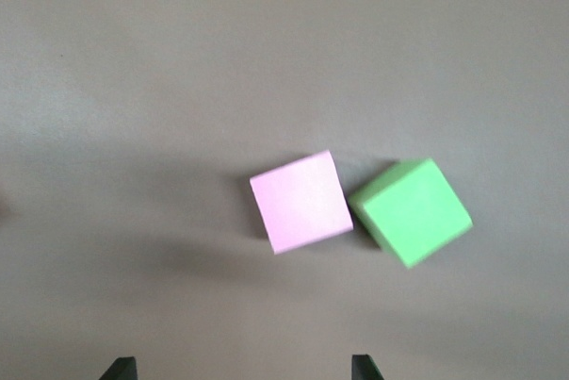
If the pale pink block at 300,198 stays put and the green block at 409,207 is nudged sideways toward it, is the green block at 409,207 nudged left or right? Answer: left
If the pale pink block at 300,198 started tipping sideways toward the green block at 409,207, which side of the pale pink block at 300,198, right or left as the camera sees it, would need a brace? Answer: right
